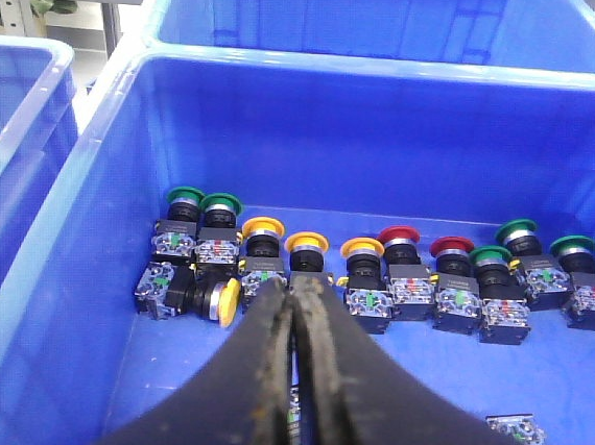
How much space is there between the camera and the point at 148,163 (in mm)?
414

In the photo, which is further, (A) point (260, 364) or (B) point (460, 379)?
(B) point (460, 379)

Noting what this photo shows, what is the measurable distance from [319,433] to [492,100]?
0.393m

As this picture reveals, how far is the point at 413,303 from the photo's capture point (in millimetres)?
415

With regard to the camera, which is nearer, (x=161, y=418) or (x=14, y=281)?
(x=161, y=418)

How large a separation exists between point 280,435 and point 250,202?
432 mm

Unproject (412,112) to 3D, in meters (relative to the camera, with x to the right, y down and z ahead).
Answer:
(0.095, -0.091, 0.419)

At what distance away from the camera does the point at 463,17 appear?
2.247 ft

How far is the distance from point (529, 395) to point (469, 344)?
54 mm

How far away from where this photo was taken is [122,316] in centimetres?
37.7

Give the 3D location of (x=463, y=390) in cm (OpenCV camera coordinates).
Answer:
(12.5, 12.6, 39.6)

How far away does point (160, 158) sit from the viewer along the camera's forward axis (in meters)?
0.441

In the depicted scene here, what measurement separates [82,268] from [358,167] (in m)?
0.257

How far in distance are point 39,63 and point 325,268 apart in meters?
0.287

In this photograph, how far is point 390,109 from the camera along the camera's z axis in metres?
0.418

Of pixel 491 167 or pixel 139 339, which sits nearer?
pixel 139 339

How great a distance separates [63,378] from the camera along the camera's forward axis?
280 millimetres

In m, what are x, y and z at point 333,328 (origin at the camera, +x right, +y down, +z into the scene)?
(0.006, 0.018, 0.089)

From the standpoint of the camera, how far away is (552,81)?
1.336 ft

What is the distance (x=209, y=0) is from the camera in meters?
0.653

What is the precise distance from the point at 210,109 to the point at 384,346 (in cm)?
24.0

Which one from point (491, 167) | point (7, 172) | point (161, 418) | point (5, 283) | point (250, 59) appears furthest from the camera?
point (491, 167)

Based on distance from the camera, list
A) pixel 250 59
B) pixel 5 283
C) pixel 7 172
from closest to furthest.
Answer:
1. pixel 5 283
2. pixel 7 172
3. pixel 250 59
